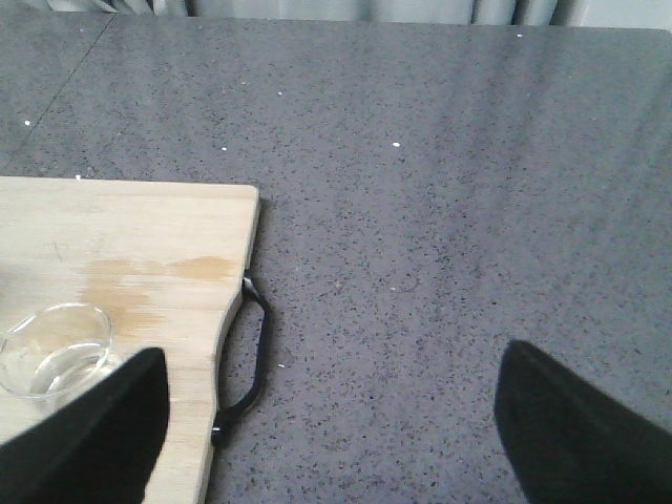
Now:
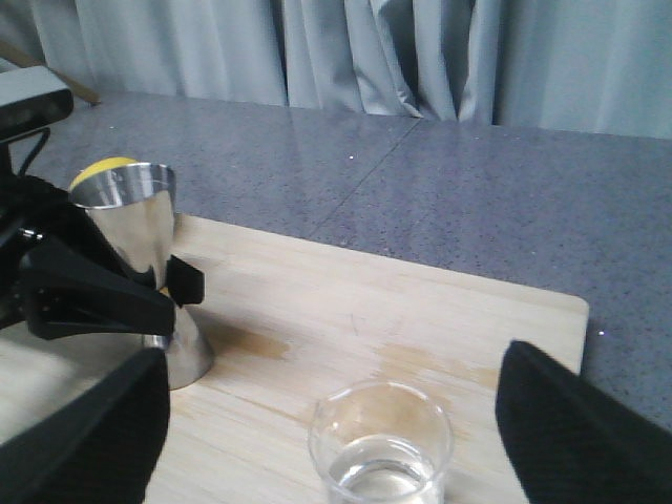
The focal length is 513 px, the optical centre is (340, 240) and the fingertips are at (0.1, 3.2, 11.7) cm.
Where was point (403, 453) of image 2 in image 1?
[97, 350]
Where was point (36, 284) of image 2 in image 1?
out of view
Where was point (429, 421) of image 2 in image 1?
[103, 323]
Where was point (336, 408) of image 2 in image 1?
[22, 336]
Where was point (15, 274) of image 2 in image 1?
out of view
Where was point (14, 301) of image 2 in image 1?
out of view
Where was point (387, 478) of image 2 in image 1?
[86, 370]
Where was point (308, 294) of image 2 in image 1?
[6, 233]
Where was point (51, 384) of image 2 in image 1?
out of view
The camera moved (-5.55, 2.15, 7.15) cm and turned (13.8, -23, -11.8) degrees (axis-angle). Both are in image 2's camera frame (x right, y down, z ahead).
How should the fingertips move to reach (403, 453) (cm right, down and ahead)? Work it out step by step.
Same point in image 1: (97, 350)
Lens distortion: small
Without the rotation = (97, 350) rotated by (-13.8, 23, 11.8) degrees = (282, 438)
Disparity in x = 282 - 403 = -121 px
Pixels from centre = 282 - 340 = -58 px
Depth = (focal length * move right - pixels from centre * move ahead) / disparity = (513 * (-5.55) - (-58) * 7.15) / (-121) = (-2847.15 - (-414.7)) / (-121) = -2432.45 / (-121) = 20.1 cm
Right of the camera = (x - centre x) * depth / focal length = (403 - 340) * 20.1 / 513 = 2.5 cm
Down from the camera = (y - centre y) * depth / focal length = (453 - 240) * 20.1 / 513 = 8.3 cm
Offset = (right, down, depth) - fingertips = (2.5, 8.3, 20.1) - (0.1, 3.2, 11.7) = (2.4, 5.1, 8.4) cm
Between the fingers? no
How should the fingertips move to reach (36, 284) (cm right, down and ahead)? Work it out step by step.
Same point in image 1: out of view, so can't triangulate
Estimated depth ≈ 23.9 cm
Right of the camera ≈ -14.0 cm
Down from the camera ≈ 2.0 cm
Offset = (right, down, depth) - fingertips = (-14.0, 2.0, 23.9) - (0.1, 3.2, 11.7) = (-14.1, -1.2, 12.2) cm
Between the fingers? no
